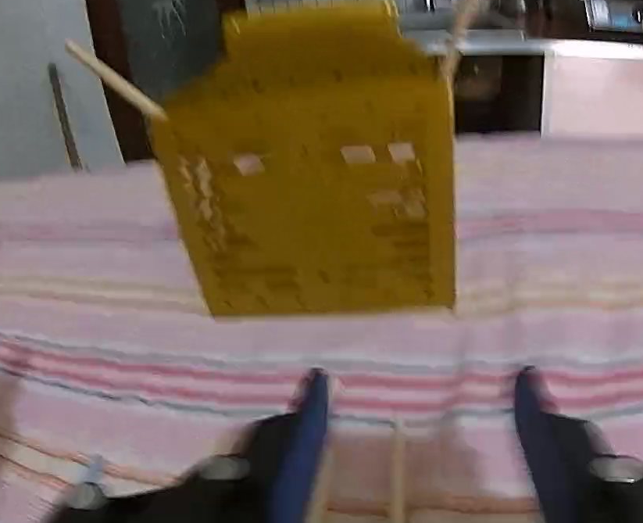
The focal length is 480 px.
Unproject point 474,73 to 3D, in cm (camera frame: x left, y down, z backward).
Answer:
(-33.6, -43.1, -100.0)

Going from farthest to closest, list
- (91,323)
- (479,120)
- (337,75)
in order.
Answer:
(479,120) > (91,323) > (337,75)

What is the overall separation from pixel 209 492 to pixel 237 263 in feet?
0.648

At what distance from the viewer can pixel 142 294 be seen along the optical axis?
1.066 feet

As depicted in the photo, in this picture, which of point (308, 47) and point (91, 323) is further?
point (91, 323)

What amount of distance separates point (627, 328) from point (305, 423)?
20.5 centimetres

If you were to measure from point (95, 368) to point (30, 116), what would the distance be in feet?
5.661

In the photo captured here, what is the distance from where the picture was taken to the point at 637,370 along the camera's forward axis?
0.645ft

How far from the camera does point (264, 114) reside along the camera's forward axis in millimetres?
219

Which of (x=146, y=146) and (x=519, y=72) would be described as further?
(x=146, y=146)

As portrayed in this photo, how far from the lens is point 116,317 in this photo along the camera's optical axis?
1.013ft

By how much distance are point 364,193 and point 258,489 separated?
0.177m

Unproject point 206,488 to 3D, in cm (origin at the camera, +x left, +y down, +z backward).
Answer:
(2.2, 4.0, -7.9)

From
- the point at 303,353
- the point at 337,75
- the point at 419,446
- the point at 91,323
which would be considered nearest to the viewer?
the point at 419,446

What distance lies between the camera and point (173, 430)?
0.746ft

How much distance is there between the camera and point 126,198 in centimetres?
45.3

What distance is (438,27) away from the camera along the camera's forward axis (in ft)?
3.389

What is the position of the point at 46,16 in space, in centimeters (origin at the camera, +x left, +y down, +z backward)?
(114.5, -92.7, -150.3)

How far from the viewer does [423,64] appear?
0.868 feet

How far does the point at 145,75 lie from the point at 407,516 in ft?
5.959

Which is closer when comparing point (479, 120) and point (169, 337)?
point (169, 337)

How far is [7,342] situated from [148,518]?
312 millimetres

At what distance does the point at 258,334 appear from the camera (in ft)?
0.903
